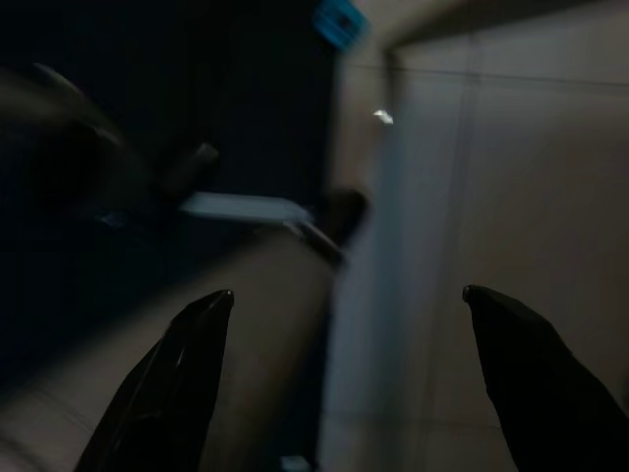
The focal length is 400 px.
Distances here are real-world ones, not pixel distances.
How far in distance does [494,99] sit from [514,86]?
36 millimetres

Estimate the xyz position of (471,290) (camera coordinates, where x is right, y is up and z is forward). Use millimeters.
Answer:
(44, -17, 111)

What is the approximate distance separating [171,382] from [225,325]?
1.25 inches

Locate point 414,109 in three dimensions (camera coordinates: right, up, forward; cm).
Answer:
(15.3, 18.8, 61.4)

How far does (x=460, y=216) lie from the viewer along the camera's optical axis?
0.648m

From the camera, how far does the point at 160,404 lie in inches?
2.79

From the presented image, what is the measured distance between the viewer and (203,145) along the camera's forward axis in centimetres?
59.5

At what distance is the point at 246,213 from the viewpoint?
605mm

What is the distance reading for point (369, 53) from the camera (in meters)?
0.596

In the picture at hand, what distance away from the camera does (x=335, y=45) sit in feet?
1.948

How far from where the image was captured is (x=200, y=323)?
93 mm

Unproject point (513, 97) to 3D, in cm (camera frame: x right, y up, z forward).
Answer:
(30.9, 20.8, 61.7)

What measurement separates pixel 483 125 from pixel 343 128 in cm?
22.0

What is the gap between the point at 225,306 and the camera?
0.109 metres

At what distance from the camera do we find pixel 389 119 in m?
0.615
